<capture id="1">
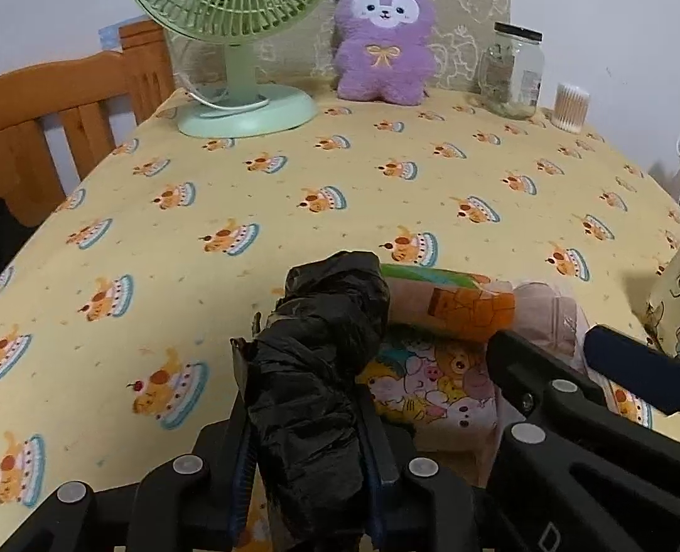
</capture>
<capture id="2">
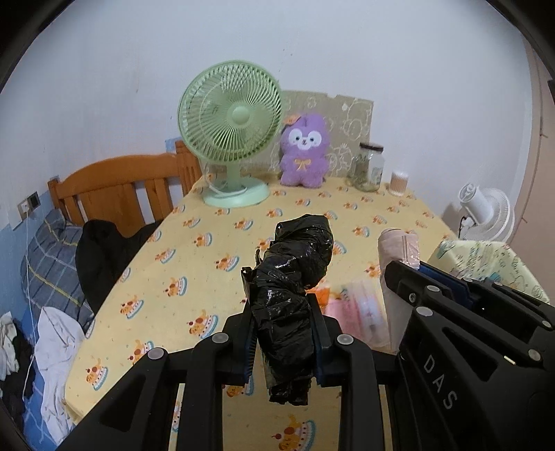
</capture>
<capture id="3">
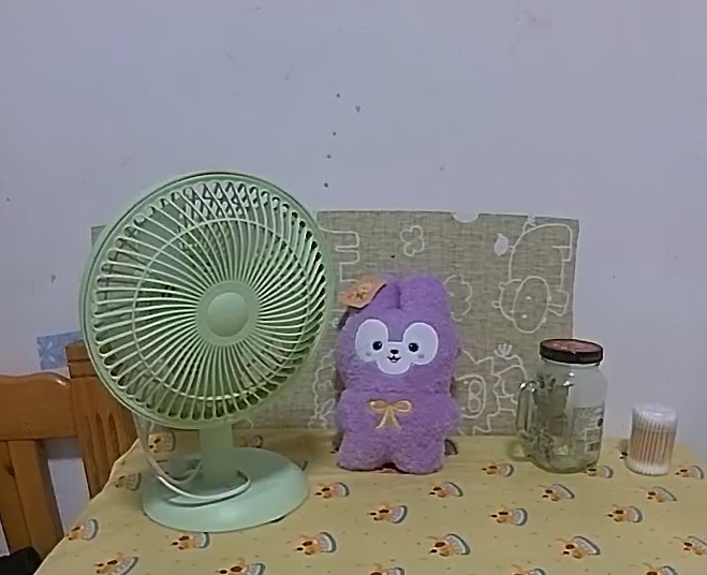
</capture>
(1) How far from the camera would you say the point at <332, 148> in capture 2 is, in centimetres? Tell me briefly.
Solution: About 63.1 centimetres.
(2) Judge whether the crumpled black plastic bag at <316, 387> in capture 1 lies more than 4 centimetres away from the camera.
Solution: Yes.
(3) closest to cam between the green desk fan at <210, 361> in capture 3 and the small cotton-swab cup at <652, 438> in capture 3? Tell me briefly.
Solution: That would be the green desk fan.
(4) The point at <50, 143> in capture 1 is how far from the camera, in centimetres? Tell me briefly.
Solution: Its depth is about 57.8 centimetres.
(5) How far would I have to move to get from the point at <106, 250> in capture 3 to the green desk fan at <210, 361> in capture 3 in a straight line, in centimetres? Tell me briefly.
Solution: roughly 12.4 centimetres
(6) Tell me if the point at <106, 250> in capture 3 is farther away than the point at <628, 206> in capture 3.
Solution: No.
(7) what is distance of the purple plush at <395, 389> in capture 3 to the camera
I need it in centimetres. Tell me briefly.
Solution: Looks like 70.5 centimetres.
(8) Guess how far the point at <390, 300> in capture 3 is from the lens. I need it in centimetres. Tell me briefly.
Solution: The depth is 76.3 centimetres.
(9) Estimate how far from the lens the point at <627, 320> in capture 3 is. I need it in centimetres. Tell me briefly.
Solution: Around 79.9 centimetres.
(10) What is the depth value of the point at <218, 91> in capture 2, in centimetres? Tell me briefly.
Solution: That's 30.1 centimetres.
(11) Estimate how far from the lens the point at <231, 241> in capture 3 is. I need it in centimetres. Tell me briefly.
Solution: About 52.9 centimetres.
